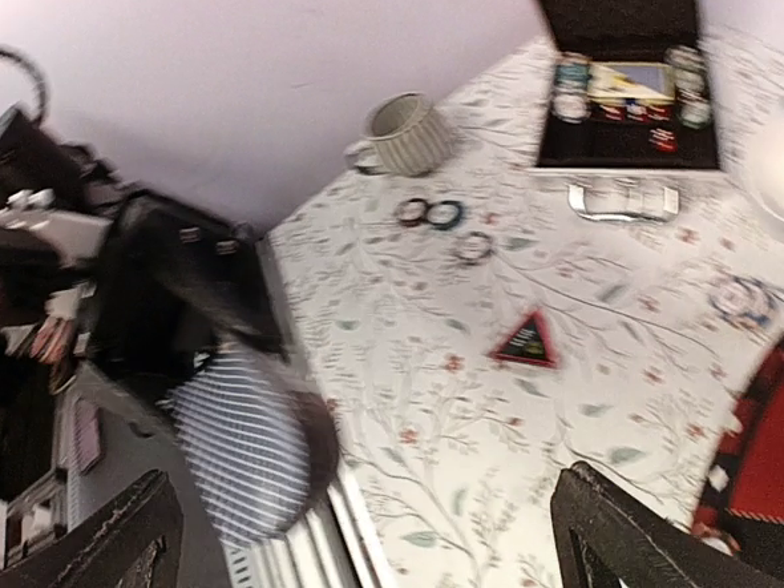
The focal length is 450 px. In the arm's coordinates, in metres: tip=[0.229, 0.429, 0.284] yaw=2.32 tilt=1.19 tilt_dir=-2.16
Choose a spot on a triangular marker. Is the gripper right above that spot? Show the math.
Triangular marker: at (528, 345)
Going straight down, the gripper lands at: (550, 536)
Error right in the picture ≈ 0.010 m, after correcting for the viewing angle (in raw pixels, the point is left of the landing spot)
Error up in the picture ≈ 0.161 m
Picture right, in the arm's axes = (cos(yaw), sin(yaw)) = (cos(2.32), sin(2.32)) = (-0.681, 0.732)
Picture up, in the arm's axes = (-sin(yaw), cos(yaw)) = (-0.732, -0.681)
Move = error right × picture right + error up × picture up = 0.010 × (-0.681, 0.732) + 0.161 × (-0.732, -0.681) = (-0.125, -0.102) m
Target = tip + move = (0.229, 0.429) + (-0.125, -0.102) = (0.104, 0.327) m
Length of the move = √((-0.125)² + (-0.102)²) = 0.161 m
Lined up (within 0.02 m)? 0.161 ≥ 0.02, so no
